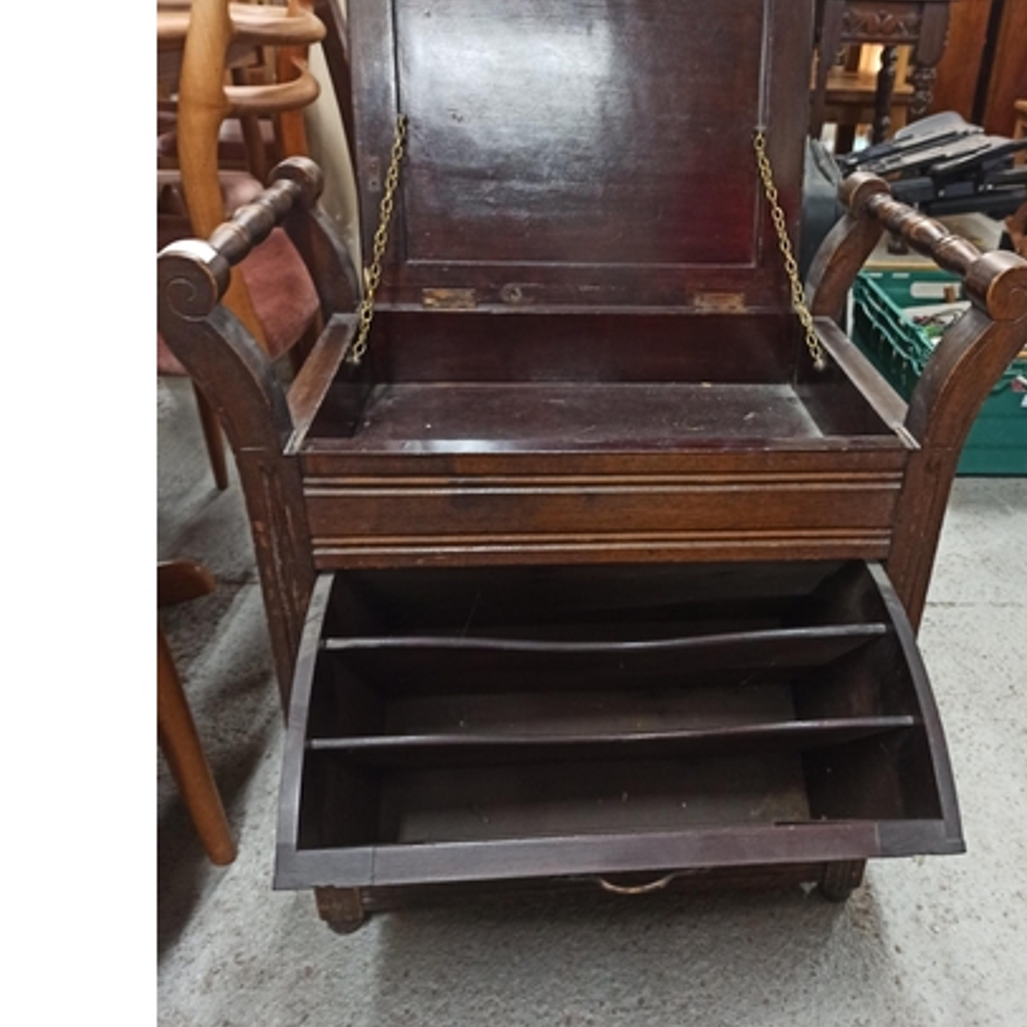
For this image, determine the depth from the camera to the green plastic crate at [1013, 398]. 5.5 ft
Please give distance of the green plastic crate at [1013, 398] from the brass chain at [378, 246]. 3.1 ft
